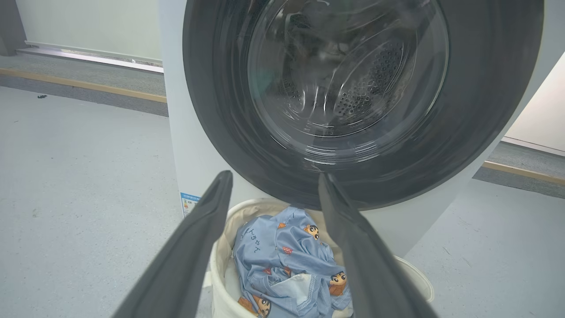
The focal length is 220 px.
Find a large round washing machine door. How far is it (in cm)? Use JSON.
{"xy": [212, 111], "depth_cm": 37.7}
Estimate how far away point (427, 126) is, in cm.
33.9
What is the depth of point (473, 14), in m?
0.250
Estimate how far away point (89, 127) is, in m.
1.028
